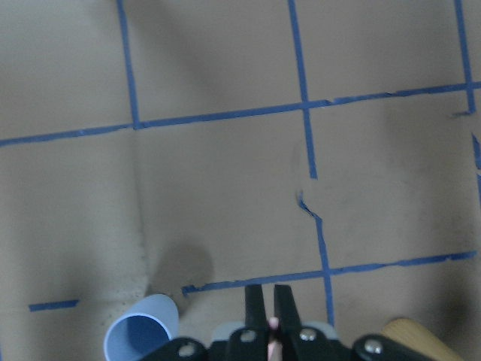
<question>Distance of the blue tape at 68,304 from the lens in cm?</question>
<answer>About 49.7 cm.</answer>
